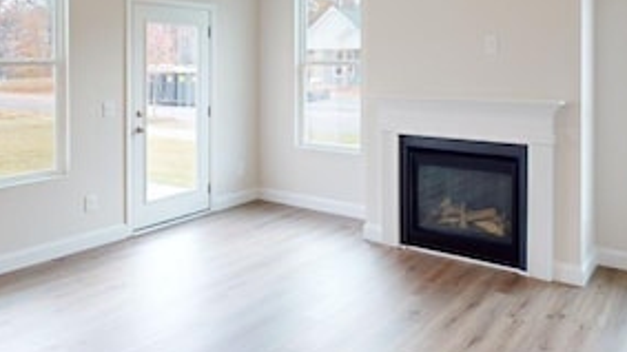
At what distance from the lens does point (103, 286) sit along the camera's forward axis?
13.8 feet

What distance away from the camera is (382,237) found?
485cm

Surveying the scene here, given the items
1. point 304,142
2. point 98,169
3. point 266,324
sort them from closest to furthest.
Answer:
point 266,324 < point 98,169 < point 304,142

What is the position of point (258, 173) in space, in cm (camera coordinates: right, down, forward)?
(-56, -5, 653)

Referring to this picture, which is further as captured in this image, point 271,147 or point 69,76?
point 271,147

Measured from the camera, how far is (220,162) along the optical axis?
6.10m

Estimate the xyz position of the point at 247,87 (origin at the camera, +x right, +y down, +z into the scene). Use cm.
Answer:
(-67, -98, 626)

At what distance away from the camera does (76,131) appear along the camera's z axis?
4904 mm

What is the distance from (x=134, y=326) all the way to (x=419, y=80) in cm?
259

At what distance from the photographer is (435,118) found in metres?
4.31

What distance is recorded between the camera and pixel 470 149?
4.18 m

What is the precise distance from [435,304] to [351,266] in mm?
879

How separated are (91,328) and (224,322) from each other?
28.5 inches

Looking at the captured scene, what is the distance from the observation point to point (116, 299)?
3959 millimetres

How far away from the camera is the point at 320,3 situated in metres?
5.74

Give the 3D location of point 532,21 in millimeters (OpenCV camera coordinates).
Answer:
(1554, -1091, 3705)

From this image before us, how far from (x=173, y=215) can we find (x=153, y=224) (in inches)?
8.7

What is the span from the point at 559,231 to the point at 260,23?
391 cm

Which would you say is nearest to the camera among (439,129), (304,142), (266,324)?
(266,324)

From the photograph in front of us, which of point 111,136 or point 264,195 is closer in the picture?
point 111,136

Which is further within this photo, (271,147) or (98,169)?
(271,147)

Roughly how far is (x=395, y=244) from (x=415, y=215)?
309 mm

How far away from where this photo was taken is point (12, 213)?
4.62 meters
